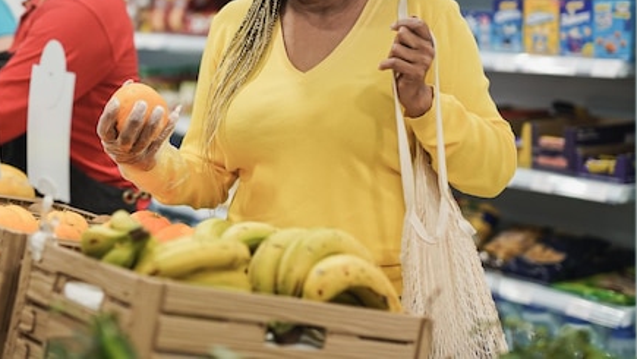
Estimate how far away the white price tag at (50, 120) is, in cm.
182.3
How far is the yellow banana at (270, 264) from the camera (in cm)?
154.1
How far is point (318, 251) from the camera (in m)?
1.53
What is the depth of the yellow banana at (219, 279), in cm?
151.7
